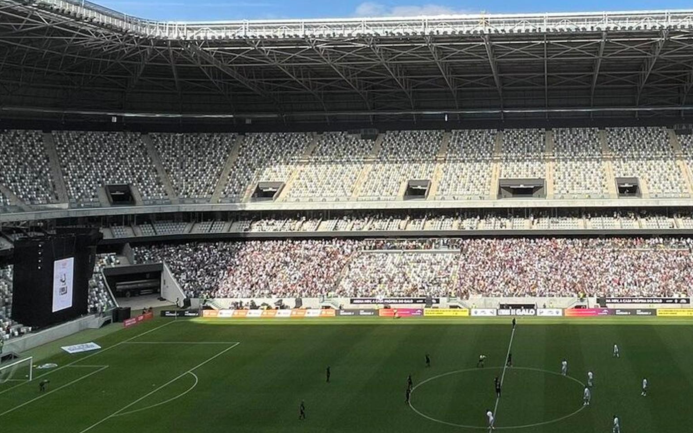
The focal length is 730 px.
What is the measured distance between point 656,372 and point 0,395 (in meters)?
27.8

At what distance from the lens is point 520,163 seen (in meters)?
58.9

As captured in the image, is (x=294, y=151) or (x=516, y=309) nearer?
(x=516, y=309)

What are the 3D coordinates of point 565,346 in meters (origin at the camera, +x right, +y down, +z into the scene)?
(11.43, 6.78, 36.93)

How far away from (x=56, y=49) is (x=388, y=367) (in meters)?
33.0

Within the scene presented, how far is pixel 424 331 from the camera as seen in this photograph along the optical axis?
4322 cm

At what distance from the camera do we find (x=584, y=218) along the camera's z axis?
2144 inches

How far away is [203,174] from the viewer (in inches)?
2517

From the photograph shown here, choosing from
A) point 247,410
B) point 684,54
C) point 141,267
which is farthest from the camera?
point 141,267

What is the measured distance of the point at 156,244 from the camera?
6107 cm

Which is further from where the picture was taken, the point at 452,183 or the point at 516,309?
the point at 452,183

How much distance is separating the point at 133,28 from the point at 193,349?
21193mm

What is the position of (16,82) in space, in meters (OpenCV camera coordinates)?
(-22.94, -10.02, 59.97)

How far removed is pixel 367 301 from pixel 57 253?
18657 mm

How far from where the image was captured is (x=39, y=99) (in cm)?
6214

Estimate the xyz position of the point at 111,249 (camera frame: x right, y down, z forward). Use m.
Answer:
(-15.85, 2.18, 57.90)

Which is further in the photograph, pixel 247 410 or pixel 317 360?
pixel 317 360

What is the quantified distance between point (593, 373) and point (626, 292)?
56.3 ft

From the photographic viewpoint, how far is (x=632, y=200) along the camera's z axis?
5237 centimetres

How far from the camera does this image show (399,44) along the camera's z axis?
49.6 m

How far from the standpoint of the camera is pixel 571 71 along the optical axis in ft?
181

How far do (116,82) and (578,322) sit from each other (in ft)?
139

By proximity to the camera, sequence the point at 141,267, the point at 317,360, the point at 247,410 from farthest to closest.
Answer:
the point at 141,267 > the point at 317,360 > the point at 247,410
